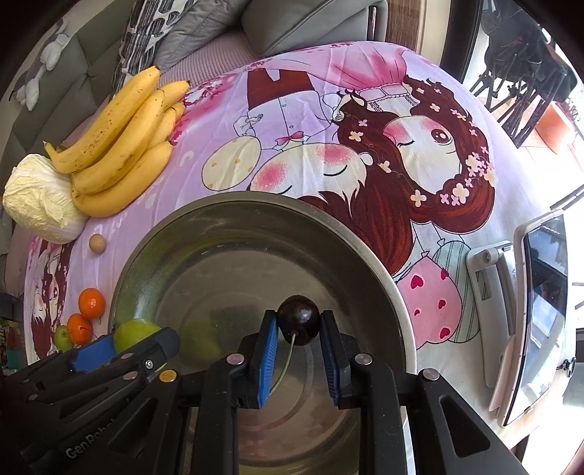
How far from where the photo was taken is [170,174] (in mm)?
205

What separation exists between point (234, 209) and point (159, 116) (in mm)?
174

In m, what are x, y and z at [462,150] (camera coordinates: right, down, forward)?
(0.153, -0.099, 0.147)

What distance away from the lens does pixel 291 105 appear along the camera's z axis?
0.20 metres

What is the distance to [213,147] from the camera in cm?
20.0

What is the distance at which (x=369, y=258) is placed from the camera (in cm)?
11.7

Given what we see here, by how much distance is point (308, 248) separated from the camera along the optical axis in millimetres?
146

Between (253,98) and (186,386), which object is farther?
(253,98)

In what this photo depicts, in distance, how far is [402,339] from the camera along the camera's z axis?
104 millimetres

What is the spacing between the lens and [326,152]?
169 millimetres

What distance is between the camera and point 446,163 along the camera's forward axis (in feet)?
0.48

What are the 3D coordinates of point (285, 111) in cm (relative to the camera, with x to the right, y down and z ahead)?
(-1.1, -15.3, 19.9)

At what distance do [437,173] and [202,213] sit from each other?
18.6cm

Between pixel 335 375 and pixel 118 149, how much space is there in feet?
0.91

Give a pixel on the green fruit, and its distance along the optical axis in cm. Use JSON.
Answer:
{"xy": [133, 334], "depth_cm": 11.5}

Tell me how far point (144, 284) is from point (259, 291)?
103 mm

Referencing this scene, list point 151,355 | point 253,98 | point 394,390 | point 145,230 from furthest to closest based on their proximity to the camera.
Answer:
point 253,98
point 145,230
point 151,355
point 394,390

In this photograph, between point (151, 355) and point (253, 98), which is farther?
point (253, 98)

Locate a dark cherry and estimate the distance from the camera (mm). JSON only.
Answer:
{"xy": [299, 323], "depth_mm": 109}

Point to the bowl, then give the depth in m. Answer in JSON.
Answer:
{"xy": [346, 274], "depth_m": 0.132}
